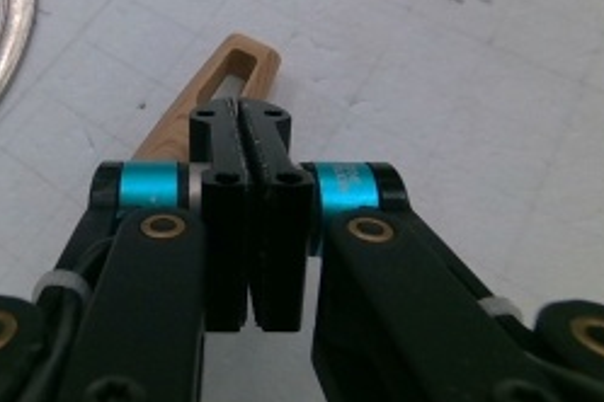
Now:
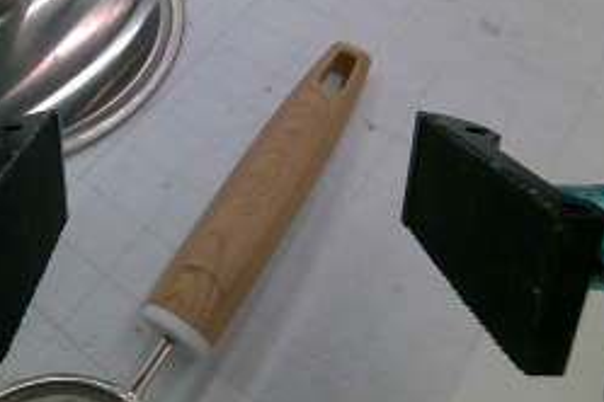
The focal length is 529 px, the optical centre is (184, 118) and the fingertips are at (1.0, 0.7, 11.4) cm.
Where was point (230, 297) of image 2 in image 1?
out of view
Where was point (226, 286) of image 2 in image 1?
out of view
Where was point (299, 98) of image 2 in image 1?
[175, 118]
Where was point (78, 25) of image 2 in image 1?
out of view
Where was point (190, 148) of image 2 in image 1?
[29, 204]
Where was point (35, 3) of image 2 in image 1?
out of view
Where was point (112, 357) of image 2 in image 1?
out of view
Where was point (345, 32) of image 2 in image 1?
[251, 12]
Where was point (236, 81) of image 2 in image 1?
[99, 95]
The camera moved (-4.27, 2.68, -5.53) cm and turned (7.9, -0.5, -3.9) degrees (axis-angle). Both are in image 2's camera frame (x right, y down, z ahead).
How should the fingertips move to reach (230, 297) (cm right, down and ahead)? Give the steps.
Match in image 1: out of view, so can't triangulate
Depth by eye ≈ 13.8 cm
Right of the camera = (x − centre x) × depth / focal length = (230 − 184) × 13.8 / 529 = 1.2 cm
Down from the camera = (y − centre y) × depth / focal length = (297 − 118) × 13.8 / 529 = 4.7 cm
From the fingertips = (right, down, depth) − fingertips = (1.2, 4.7, 13.8) − (1.0, 0.7, 11.4) = (0.2, 4.0, 2.4) cm
Between the fingers? no
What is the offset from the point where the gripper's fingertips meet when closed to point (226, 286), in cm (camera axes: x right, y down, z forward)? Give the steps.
Match in image 1: out of view, so can't triangulate
Depth by eye ≈ 13.8 cm
Right of the camera = (x − centre x) × depth / focal length = (226 − 184) × 13.8 / 529 = 1.1 cm
Down from the camera = (y − centre y) × depth / focal length = (286 − 118) × 13.8 / 529 = 4.4 cm
From the fingertips = (right, down, depth) − fingertips = (1.1, 4.4, 13.8) − (1.0, 0.7, 11.4) = (0.1, 3.7, 2.4) cm
Between the fingers? no
